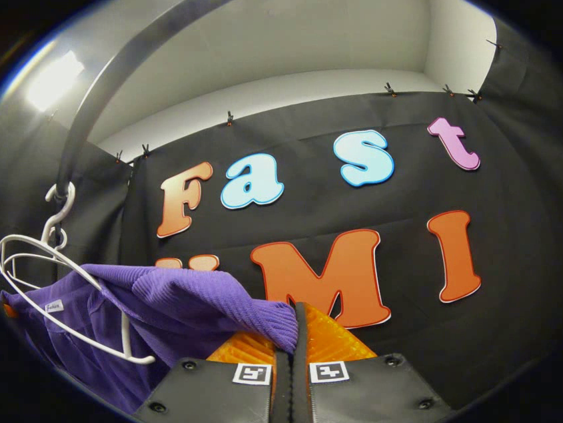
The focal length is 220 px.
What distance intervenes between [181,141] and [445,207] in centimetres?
143.7

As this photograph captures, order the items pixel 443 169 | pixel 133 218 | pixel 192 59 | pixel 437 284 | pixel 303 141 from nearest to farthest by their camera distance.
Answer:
pixel 437 284 < pixel 443 169 < pixel 303 141 < pixel 133 218 < pixel 192 59

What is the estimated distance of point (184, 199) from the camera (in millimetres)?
950

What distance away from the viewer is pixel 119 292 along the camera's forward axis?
128 millimetres

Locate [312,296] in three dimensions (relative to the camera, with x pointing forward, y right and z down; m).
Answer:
(0.609, 0.095, 0.298)

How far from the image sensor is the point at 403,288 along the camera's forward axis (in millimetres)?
536

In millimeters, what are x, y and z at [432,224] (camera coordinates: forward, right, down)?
(572, 494, 49)

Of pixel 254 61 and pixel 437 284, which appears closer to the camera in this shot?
pixel 437 284

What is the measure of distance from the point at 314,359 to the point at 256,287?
643 millimetres

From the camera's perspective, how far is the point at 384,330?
50.2cm

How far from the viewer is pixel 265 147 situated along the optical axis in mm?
925

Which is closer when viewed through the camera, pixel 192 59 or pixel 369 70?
pixel 192 59

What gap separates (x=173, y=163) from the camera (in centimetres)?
110.9

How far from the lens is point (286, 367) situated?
67mm

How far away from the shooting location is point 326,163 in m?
0.79

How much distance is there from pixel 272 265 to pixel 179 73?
2.24m

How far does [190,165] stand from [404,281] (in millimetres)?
1128
